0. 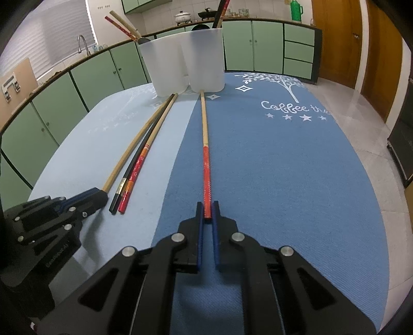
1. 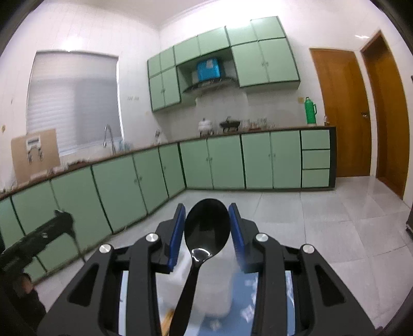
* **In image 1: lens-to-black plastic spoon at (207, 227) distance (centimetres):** 11.0
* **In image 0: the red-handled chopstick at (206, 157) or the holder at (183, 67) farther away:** holder
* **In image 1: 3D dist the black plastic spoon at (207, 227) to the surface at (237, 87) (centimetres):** 252.6
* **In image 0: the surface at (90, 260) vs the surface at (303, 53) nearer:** surface at (90, 260)
